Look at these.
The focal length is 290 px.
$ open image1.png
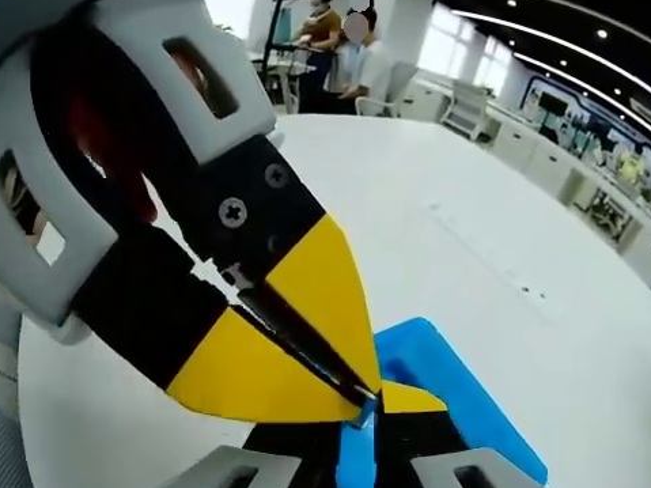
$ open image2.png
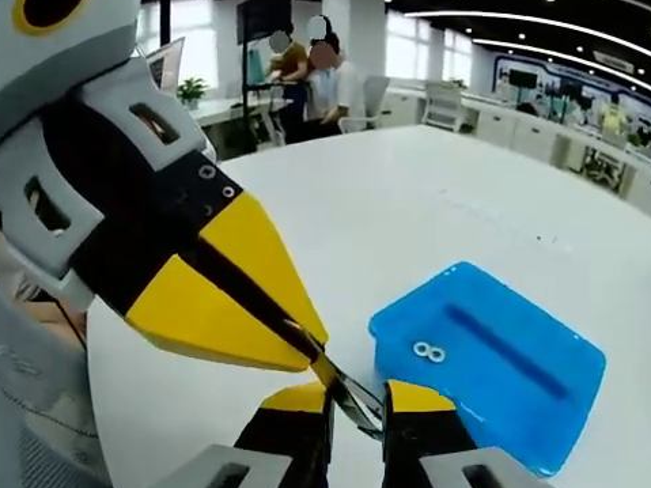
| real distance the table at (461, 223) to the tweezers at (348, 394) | 15 inches |
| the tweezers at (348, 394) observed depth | 3 inches |
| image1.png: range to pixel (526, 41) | 128 inches |
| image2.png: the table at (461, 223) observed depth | 16 inches |
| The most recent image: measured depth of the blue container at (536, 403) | 6 inches |
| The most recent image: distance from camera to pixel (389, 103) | 114 inches |
